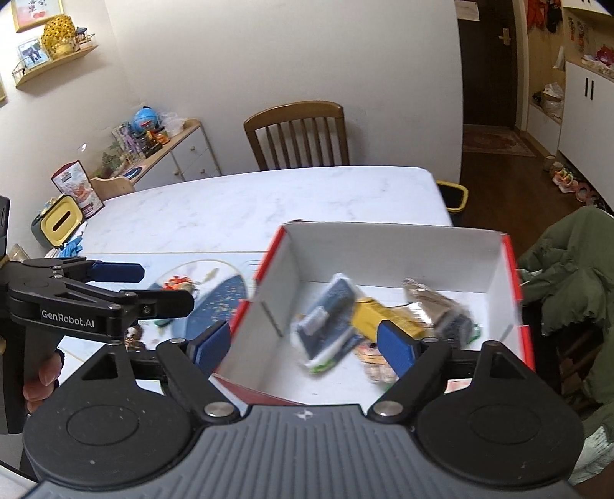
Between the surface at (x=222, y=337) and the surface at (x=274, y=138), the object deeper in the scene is the surface at (x=274, y=138).
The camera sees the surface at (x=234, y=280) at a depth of 0.471 m.
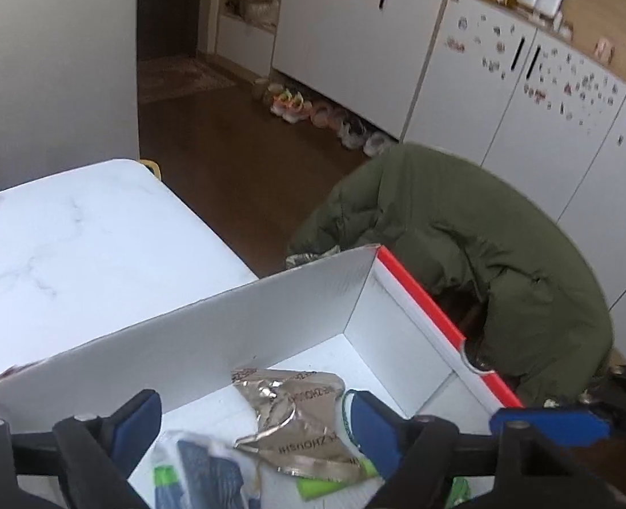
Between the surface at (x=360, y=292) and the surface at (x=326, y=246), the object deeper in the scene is the surface at (x=326, y=246).
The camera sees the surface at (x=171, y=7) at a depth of 2.447 m.
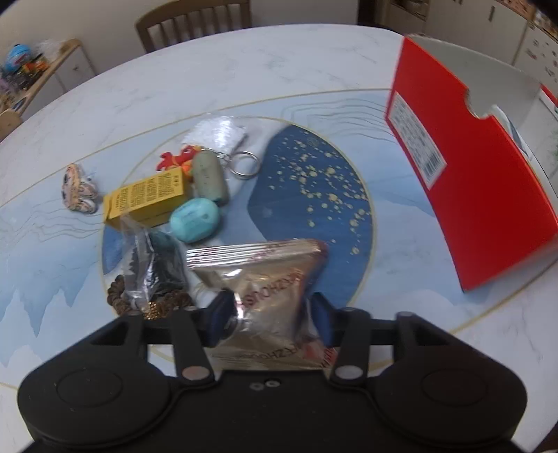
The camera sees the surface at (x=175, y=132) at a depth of 0.265 m.
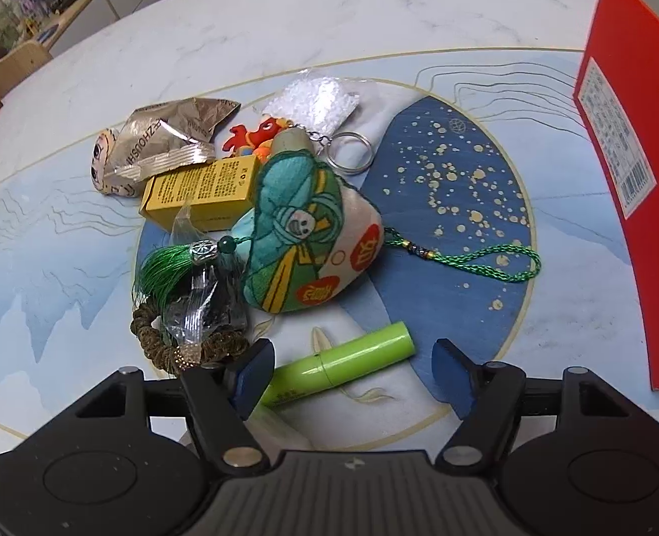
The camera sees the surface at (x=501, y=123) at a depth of 0.211 m.
